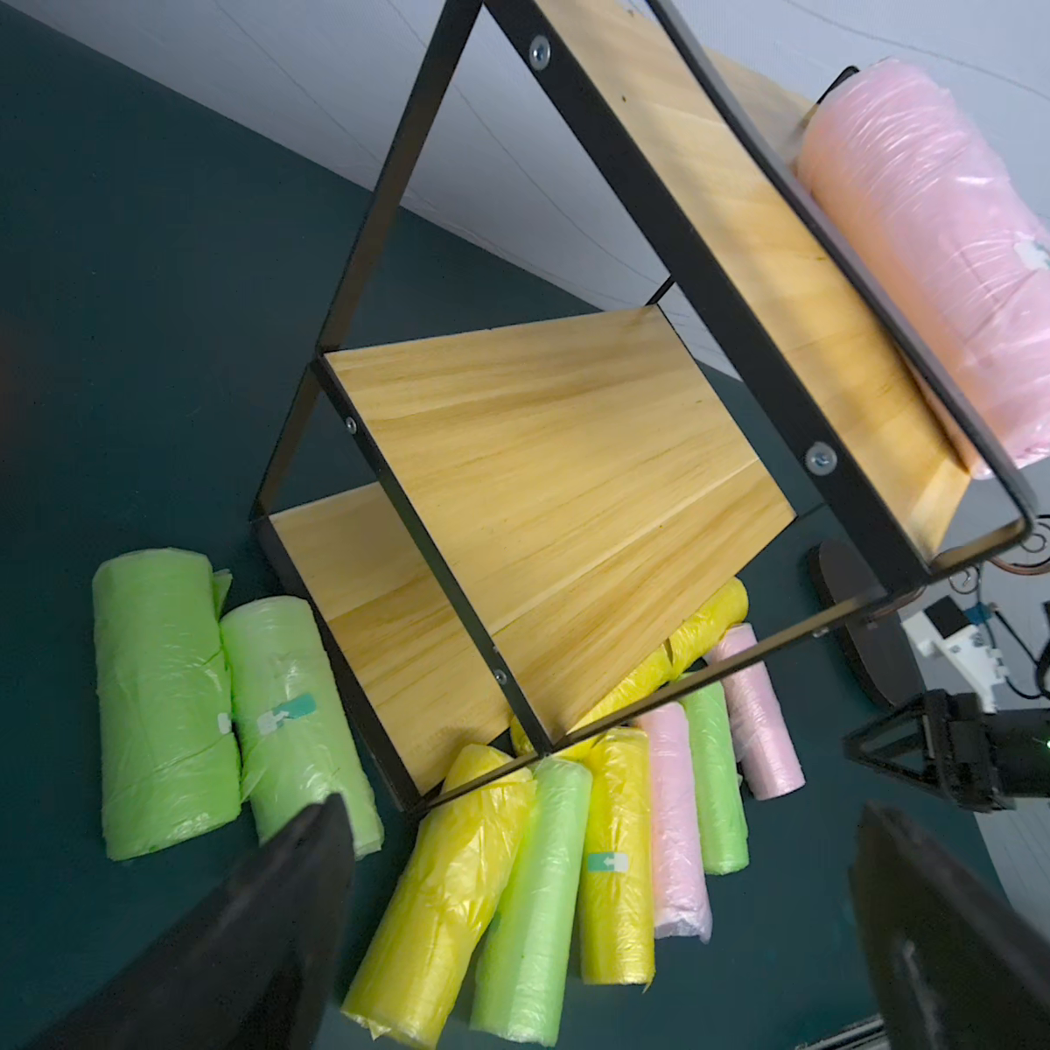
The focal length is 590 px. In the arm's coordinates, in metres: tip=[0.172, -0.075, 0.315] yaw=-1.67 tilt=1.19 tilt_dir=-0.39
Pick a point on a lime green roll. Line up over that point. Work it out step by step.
Lime green roll: at (162, 672)
Spot straight below the gripper: (259, 924)
Offset right in the picture ≈ -0.080 m
Offset up in the picture ≈ 0.093 m
Picture right, in the arm's axes = (cos(yaw), sin(yaw)) = (cos(-1.67), sin(-1.67)) = (-0.099, -0.995)
Picture up, in the arm's axes = (-sin(yaw), cos(yaw)) = (0.995, -0.099)
Move = offset right × picture right + offset up × picture up = -0.080 × (-0.099, -0.995) + 0.093 × (0.995, -0.099) = (0.100, 0.070) m
New position = tip + move = (0.172, -0.075) + (0.100, 0.070) = (0.272, -0.005) m
Distance to move = √(0.100² + 0.070²) = 0.122 m
Lined up to begin with (within 0.02 m)? 0.122 ≥ 0.02, so no
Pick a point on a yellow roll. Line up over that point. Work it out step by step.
Yellow roll: at (453, 880)
Spot straight below the gripper: (259, 924)
Offset right in the picture ≈ 0.083 m
Offset up in the picture ≈ 0.018 m
Picture right, in the arm's axes = (cos(yaw), sin(yaw)) = (cos(-1.67), sin(-1.67)) = (-0.099, -0.995)
Picture up, in the arm's axes = (-sin(yaw), cos(yaw)) = (0.995, -0.099)
Move = offset right × picture right + offset up × picture up = 0.083 × (-0.099, -0.995) + 0.018 × (0.995, -0.099) = (0.010, -0.084) m
New position = tip + move = (0.172, -0.075) + (0.010, -0.084) = (0.182, -0.159) m
Distance to move = √(0.010² + (-0.084)²) = 0.085 m
Lined up to begin with (within 0.02 m)? 0.085 ≥ 0.02, so no
